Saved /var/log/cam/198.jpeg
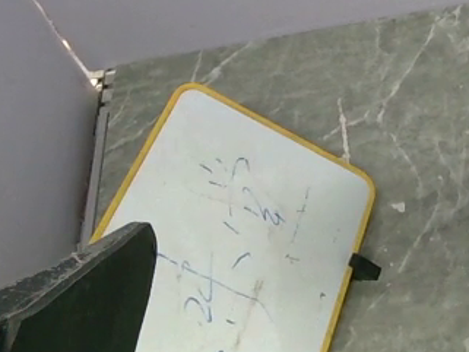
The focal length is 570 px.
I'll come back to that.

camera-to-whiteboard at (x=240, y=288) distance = 48 cm
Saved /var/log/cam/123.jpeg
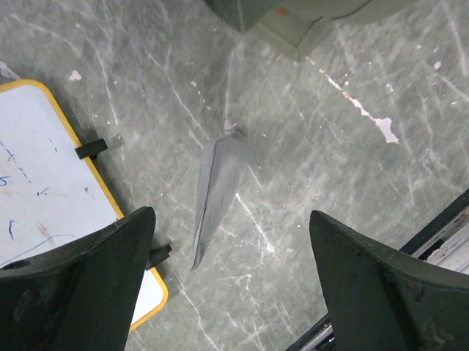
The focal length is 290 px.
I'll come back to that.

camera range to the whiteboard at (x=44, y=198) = 30 cm
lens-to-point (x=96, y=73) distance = 32 cm
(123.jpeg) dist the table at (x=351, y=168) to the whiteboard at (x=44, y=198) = 34 cm
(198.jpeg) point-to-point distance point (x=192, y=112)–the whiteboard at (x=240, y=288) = 16 cm
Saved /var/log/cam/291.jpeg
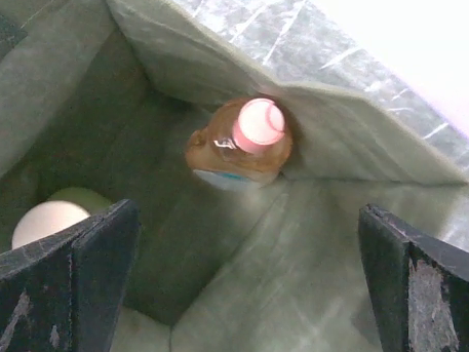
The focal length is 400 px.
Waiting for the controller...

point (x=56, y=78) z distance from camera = 22 cm
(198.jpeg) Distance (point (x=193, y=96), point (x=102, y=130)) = 23 cm
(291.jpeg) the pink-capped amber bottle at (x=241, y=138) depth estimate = 26 cm
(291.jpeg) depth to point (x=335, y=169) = 29 cm
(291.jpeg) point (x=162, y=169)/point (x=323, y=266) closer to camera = point (x=323, y=266)
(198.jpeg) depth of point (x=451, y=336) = 48 cm
